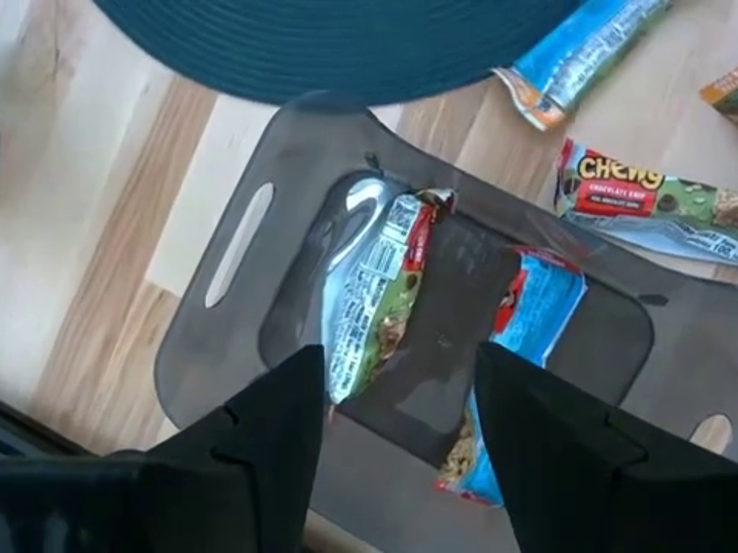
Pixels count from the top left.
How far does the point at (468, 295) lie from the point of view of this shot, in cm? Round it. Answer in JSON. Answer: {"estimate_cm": 25}
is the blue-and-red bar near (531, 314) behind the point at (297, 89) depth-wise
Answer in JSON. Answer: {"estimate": false}
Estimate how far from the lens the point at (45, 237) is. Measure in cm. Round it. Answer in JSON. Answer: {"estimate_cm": 28}
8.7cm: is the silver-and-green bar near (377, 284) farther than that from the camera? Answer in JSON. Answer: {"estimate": true}
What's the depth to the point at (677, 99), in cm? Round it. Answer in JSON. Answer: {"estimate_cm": 24}
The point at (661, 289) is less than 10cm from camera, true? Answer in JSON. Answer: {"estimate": false}
